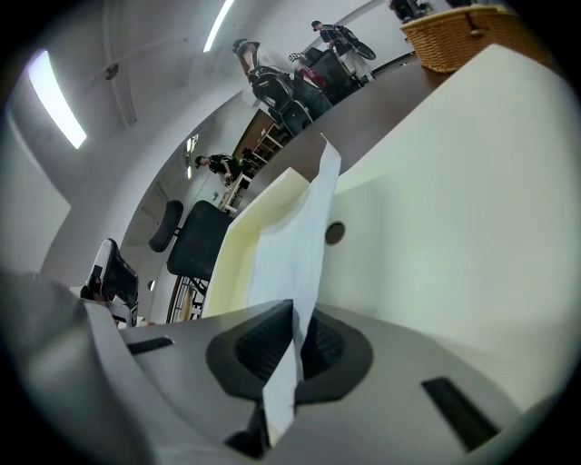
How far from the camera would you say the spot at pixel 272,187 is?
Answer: 6.9 inches.
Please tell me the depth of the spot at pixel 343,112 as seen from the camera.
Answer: 9.9 inches.
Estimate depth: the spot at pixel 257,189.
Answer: 21.2 inches.
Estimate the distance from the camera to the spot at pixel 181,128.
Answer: 76.5 inches.
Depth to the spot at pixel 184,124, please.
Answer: 77.9 inches.
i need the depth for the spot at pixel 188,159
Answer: 171.9 inches.
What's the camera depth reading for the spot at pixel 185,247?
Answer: 28.6 inches.
